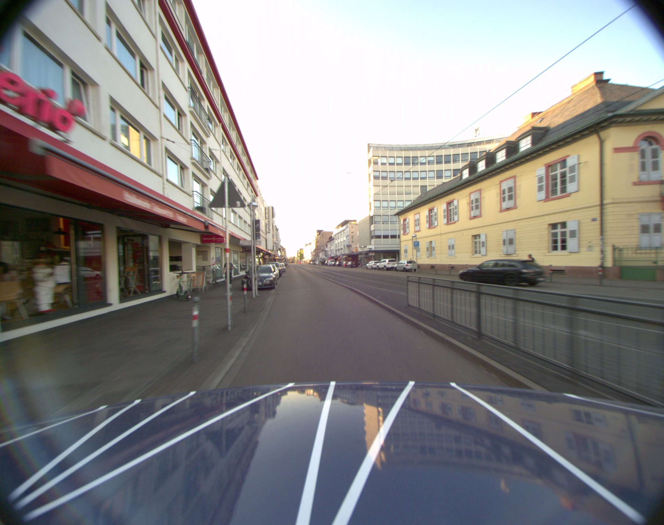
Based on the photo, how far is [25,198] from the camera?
475cm

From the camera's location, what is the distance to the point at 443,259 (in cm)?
2759

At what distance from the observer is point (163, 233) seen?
32.5 ft

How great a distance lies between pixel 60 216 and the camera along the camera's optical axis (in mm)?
5462

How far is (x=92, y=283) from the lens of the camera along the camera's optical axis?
6703mm

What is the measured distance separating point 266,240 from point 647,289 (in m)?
51.4

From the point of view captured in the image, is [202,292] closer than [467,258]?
Yes

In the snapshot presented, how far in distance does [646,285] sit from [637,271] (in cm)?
171

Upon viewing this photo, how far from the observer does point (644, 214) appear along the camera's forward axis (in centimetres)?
1292

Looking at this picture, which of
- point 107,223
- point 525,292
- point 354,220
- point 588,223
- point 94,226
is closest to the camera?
point 94,226

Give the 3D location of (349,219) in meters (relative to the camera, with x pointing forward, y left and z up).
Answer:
(75.01, -5.09, 14.55)

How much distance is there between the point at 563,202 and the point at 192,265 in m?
23.6

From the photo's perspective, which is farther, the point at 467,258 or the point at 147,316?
the point at 467,258

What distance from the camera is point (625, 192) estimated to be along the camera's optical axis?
13.0m

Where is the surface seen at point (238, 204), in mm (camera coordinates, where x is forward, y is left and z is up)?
(5280, 2138, 1363)

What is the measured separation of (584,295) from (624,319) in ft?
16.2

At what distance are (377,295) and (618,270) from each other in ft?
46.7

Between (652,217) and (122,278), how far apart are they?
26067 mm

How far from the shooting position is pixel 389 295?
9933 mm

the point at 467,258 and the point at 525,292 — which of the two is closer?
the point at 525,292

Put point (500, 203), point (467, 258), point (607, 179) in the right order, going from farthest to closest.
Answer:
point (467, 258)
point (500, 203)
point (607, 179)

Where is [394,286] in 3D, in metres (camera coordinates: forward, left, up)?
(13.60, -3.57, -1.25)

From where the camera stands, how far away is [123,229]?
7519mm
